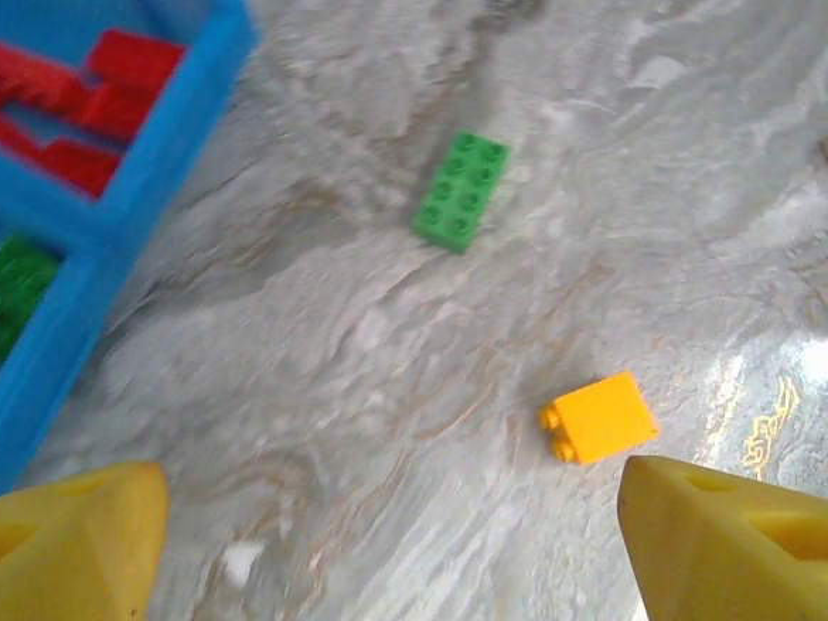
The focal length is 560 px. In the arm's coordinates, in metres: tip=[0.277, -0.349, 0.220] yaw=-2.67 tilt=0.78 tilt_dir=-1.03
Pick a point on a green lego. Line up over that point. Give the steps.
Green lego: at (452, 210)
Spot straight below the gripper: (419, 478)
Gap right in the image ~ 0.020 m
Gap up in the image ~ 0.137 m
Image right, in the arm's axes = (cos(yaw), sin(yaw)) = (cos(-2.67), sin(-2.67)) = (-0.891, -0.454)
Image up, in the arm's axes = (-sin(yaw), cos(yaw)) = (0.454, -0.891)
Move = gap right * image right + gap up * image up = 0.020 * (-0.891, -0.454) + 0.137 * (0.454, -0.891) = (0.044, -0.131) m
New position = tip + move = (0.277, -0.349) + (0.044, -0.131) = (0.321, -0.480) m
Distance to move = sqrt(0.044**2 + (-0.131)**2) = 0.138 m
Lined up already (within 0.02 m)? 0.138 >= 0.02, so no
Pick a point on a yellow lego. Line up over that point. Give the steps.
Yellow lego: at (603, 419)
Spot straight below the gripper: (419, 478)
Gap right in the image ~ 0.085 m
Gap up in the image ~ 0.025 m
Image right, in the arm's axes = (cos(yaw), sin(yaw)) = (cos(-2.67), sin(-2.67)) = (-0.891, -0.454)
Image up, in the arm's axes = (-sin(yaw), cos(yaw)) = (0.454, -0.891)
Move = gap right * image right + gap up * image up = 0.085 * (-0.891, -0.454) + 0.025 * (0.454, -0.891) = (-0.064, -0.061) m
New position = tip + move = (0.277, -0.349) + (-0.064, -0.061) = (0.213, -0.410) m
Distance to move = sqrt((-0.064)**2 + (-0.061)**2) = 0.088 m
Lined up already (within 0.02 m)? 0.088 >= 0.02, so no
